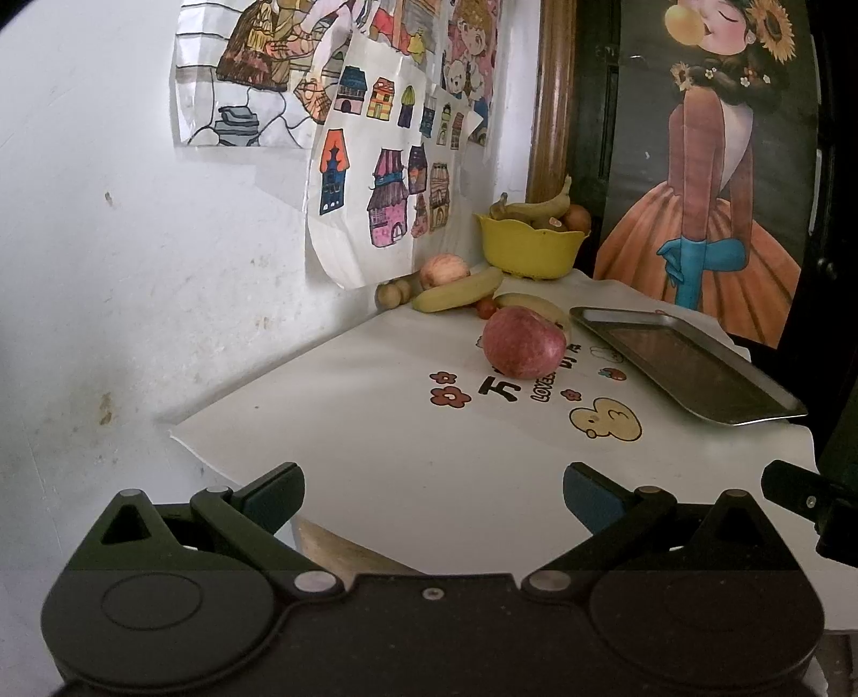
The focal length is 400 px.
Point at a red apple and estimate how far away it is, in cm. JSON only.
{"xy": [523, 345], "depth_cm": 32.1}
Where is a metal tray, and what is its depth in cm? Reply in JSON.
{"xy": [719, 385], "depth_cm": 36.9}
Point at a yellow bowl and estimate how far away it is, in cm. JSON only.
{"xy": [519, 250], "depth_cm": 65.0}
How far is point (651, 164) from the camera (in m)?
0.81
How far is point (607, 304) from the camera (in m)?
0.62
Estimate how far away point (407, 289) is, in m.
0.48
